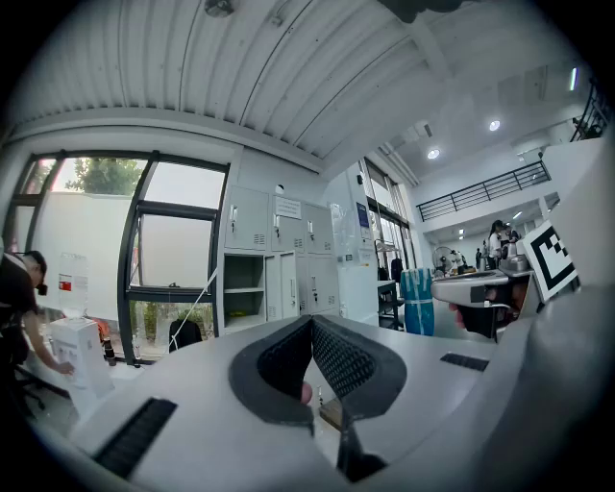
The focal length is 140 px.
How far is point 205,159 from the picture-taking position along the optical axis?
53.47 inches

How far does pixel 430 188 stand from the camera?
5.036 meters

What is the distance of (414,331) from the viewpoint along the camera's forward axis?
1.457 metres

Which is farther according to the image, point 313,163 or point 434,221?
point 434,221

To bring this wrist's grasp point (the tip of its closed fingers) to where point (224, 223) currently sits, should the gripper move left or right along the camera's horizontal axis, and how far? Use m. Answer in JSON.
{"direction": "left", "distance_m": 0.504}

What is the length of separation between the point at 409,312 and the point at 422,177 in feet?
22.389

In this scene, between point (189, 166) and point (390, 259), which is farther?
point (390, 259)

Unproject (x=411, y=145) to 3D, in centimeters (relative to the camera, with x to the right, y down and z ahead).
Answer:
(369.9, -360.6, 394.6)

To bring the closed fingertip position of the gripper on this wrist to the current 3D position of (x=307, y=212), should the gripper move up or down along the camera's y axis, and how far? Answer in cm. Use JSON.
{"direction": "up", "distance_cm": 32.2}

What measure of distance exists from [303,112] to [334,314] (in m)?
2.044

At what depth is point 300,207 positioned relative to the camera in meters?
1.135

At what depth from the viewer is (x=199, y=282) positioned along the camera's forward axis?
4.215 feet

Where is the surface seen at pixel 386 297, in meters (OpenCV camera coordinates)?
(1.261, 0.836, 2.111)

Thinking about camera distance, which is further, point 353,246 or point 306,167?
point 306,167

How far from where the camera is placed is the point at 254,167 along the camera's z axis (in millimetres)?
1455

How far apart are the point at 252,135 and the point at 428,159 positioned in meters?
6.714

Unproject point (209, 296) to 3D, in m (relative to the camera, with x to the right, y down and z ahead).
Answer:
(-0.943, 0.481, 1.179)

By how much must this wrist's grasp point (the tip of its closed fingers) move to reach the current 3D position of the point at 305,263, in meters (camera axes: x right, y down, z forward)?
(-0.034, 0.078, 0.939)

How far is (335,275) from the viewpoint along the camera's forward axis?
3.935 ft

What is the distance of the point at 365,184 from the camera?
3402 millimetres

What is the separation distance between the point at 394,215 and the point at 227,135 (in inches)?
179.81

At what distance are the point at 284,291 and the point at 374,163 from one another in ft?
17.745

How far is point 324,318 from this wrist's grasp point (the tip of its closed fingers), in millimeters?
14

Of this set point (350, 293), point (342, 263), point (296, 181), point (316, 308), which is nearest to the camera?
point (316, 308)

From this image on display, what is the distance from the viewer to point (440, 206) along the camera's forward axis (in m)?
4.738

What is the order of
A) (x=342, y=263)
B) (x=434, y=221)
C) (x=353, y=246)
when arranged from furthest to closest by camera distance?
(x=434, y=221), (x=353, y=246), (x=342, y=263)

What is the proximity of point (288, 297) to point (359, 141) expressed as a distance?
5.809 feet
